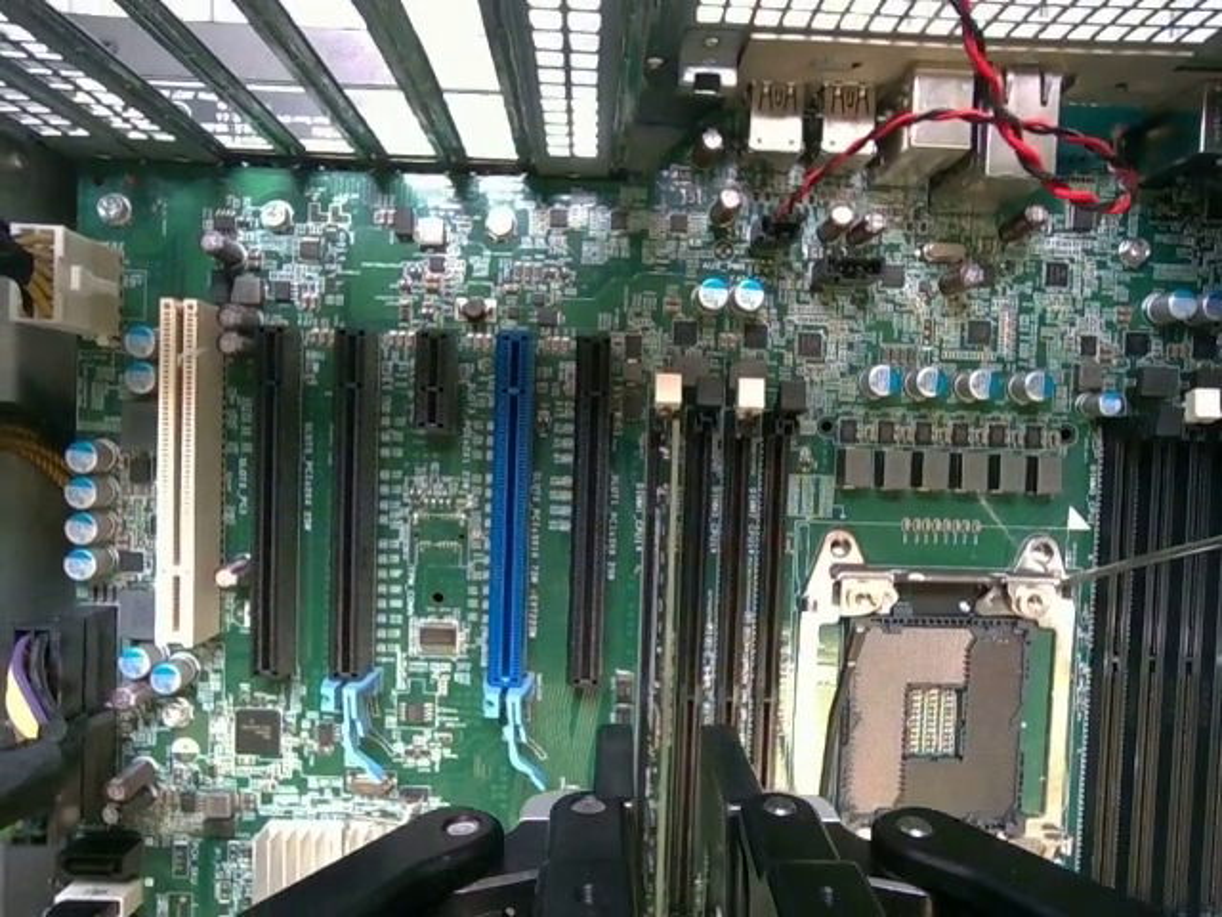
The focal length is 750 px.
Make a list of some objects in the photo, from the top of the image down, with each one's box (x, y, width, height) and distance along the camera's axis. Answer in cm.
green motherboard: [78, 164, 1134, 753]; 19.8 cm
white power connector: [0, 224, 122, 114]; 17.7 cm

